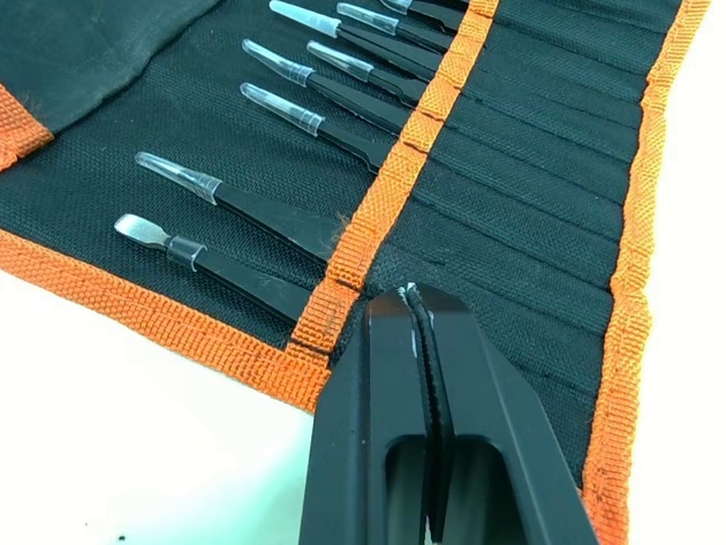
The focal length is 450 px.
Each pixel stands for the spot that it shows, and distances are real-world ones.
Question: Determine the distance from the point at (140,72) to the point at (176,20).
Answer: 0.9 in

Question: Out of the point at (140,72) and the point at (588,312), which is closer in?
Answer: The point at (588,312)

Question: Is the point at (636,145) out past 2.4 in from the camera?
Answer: Yes

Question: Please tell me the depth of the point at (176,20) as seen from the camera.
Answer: 5.5 in

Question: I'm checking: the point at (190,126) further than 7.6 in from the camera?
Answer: No

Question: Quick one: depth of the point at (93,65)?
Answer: 5.1 in

